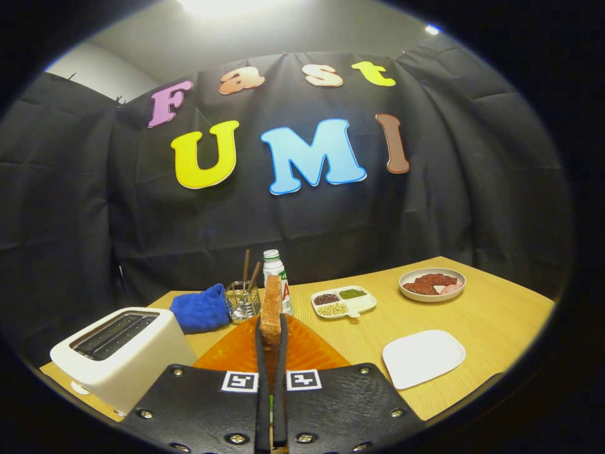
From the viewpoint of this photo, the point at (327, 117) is 0.69 m away.
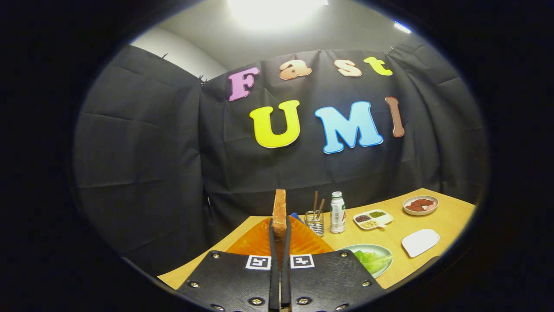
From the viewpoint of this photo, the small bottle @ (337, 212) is 0.46 m away.
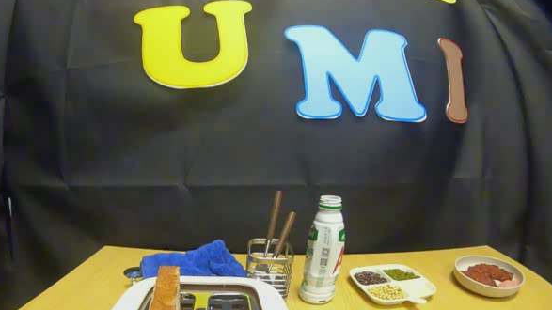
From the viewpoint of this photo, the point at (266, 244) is 0.52 m away.
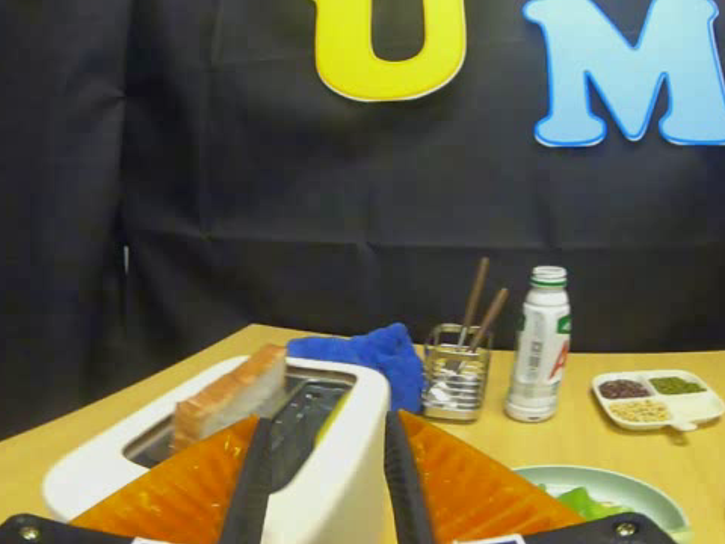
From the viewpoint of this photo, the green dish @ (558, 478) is 0.38 m away.
